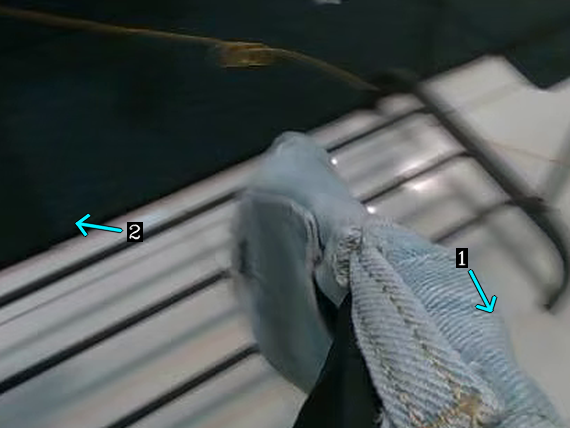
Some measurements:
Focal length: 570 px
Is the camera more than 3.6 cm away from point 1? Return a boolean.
true

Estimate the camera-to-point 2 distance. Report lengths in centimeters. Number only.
88.8

